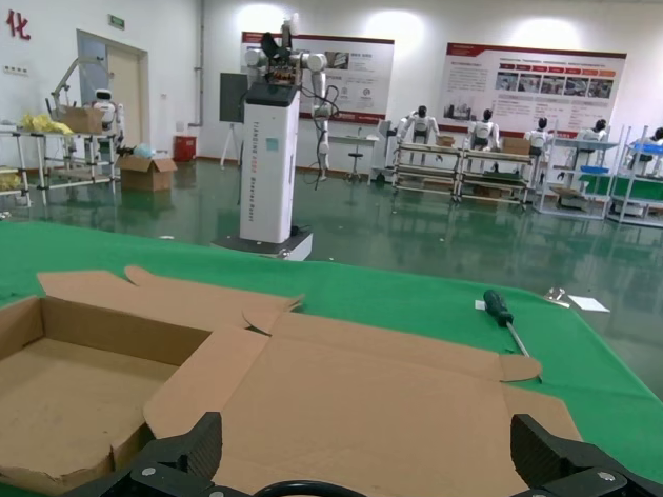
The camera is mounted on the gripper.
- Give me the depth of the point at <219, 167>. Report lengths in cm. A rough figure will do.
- ~707 centimetres
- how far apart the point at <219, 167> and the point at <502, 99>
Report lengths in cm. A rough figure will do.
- ~471 centimetres
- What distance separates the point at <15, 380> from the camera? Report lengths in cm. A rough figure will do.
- ~40 centimetres
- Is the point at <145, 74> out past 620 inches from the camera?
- no
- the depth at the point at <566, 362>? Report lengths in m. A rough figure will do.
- ~0.53 metres
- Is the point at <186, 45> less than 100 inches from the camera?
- no
